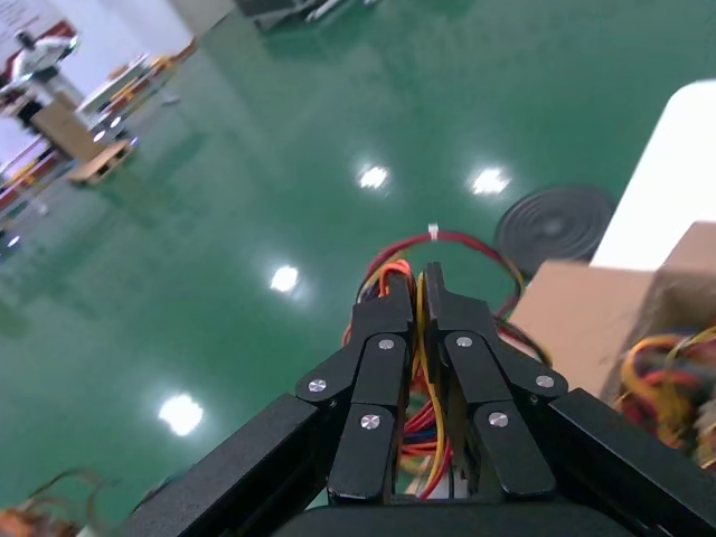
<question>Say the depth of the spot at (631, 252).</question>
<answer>85.8 centimetres</answer>
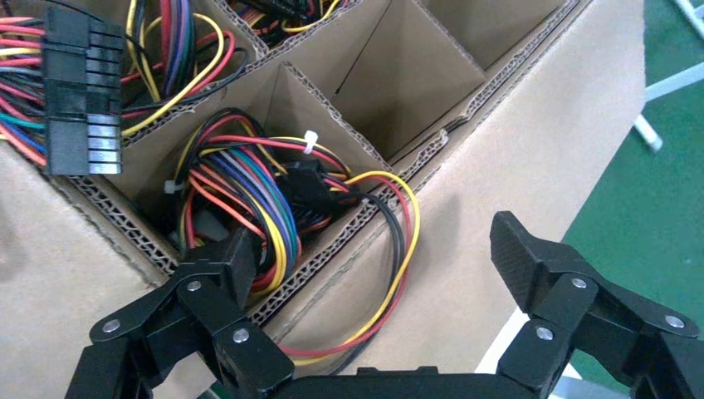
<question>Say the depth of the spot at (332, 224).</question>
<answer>18.9 centimetres</answer>
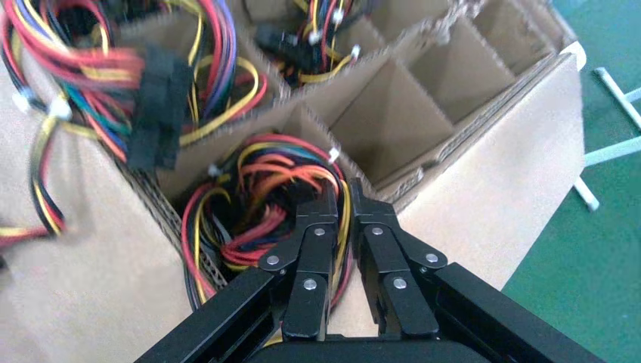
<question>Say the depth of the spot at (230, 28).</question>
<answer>18.5 centimetres</answer>
